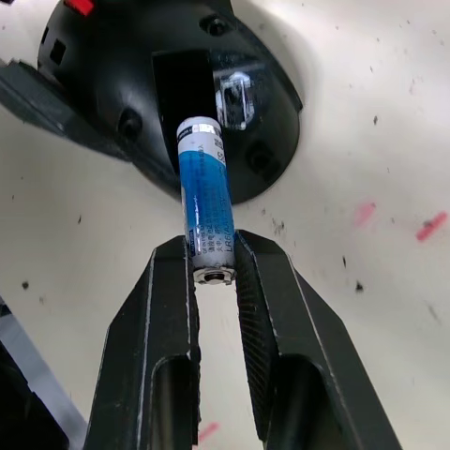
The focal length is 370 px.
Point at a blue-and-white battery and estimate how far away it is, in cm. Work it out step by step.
Position in the image: (202, 164)
Endpoints: (183, 203), (230, 198)
Apparent span = √((230 − 183)² + (203 − 198)²) = 47 px
Real span ≈ 1.3 cm
Distance from the camera = focal length × real span / apparent span = 370 × 1.3 / 47 = 10.2 cm
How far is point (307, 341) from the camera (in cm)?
6.1
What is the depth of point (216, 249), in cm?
9.1
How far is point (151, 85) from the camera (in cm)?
12.2
